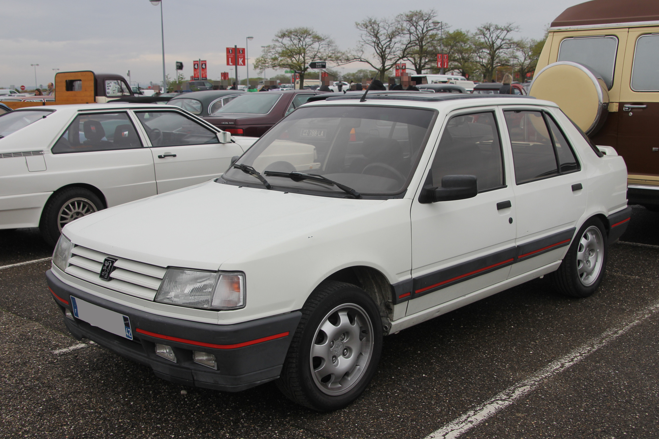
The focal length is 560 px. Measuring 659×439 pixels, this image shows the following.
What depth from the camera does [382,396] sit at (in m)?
3.05

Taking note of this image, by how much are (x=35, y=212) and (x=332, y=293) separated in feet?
13.9

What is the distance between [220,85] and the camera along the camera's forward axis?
33.0m

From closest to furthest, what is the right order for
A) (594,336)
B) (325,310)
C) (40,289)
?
(325,310)
(594,336)
(40,289)

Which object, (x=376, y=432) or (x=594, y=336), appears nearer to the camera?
(x=376, y=432)

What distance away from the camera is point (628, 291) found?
4.81 meters

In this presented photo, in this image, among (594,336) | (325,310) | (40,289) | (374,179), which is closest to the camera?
(325,310)

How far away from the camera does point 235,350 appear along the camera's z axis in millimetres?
2418

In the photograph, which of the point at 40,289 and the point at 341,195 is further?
the point at 40,289

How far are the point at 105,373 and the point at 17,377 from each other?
492mm

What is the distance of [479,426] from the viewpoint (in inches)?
109

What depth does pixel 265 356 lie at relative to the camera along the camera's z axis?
251cm

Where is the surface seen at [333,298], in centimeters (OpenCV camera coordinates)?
(2, 38, 272)

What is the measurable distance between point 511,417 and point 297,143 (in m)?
2.14

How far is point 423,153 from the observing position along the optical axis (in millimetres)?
3268

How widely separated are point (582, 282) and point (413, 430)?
2513 millimetres

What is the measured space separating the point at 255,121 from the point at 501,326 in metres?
6.65

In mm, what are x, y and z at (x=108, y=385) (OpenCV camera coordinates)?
(-1242, 935, 3162)

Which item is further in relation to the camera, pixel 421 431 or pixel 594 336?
pixel 594 336

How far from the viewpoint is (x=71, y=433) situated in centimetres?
269

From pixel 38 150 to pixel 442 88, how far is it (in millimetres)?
14456

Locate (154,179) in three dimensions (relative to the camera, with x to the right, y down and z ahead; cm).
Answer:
(-204, -47, 655)

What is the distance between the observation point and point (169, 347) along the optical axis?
2.55m
